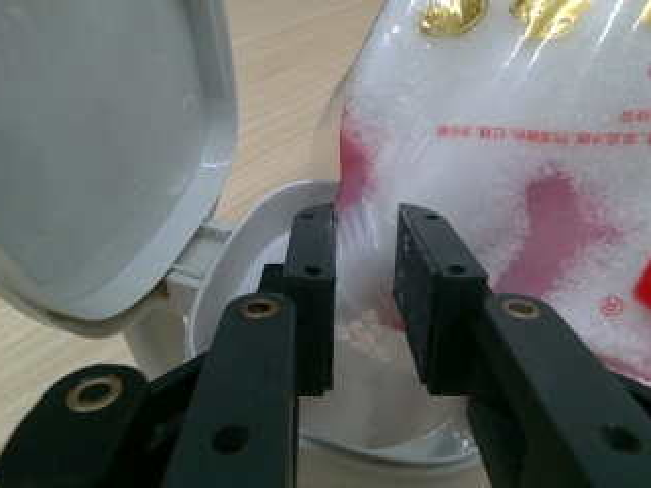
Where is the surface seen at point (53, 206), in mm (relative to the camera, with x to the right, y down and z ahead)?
(-50, -7, 82)

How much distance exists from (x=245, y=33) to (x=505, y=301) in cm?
43.8

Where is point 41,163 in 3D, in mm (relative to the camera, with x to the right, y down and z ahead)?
(-50, -14, 78)

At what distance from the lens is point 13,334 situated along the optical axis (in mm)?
210

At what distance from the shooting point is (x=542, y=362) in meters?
0.061

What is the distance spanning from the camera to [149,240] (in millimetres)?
109

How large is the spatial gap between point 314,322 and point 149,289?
4.5 centimetres

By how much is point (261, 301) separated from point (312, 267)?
0.49 inches

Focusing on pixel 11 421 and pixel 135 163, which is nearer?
pixel 135 163

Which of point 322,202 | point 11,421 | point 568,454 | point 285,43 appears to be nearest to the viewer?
point 568,454

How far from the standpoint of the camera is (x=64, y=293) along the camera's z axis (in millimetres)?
84

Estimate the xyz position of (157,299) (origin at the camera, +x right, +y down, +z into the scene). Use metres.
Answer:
(-0.041, 0.014, 0.108)

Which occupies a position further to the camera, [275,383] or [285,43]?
[285,43]

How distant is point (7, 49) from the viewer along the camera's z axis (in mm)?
68

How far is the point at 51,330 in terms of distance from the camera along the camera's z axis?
21.2cm

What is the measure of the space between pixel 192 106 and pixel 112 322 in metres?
0.058

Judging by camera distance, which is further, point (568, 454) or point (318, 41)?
point (318, 41)

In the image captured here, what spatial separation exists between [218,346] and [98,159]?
0.052 meters

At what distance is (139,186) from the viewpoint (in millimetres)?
104

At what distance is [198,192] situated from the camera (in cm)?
12.1

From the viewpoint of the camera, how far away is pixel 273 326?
2.72 inches

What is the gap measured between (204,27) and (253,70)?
30.0 cm

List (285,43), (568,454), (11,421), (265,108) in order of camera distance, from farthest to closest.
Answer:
1. (285,43)
2. (265,108)
3. (11,421)
4. (568,454)
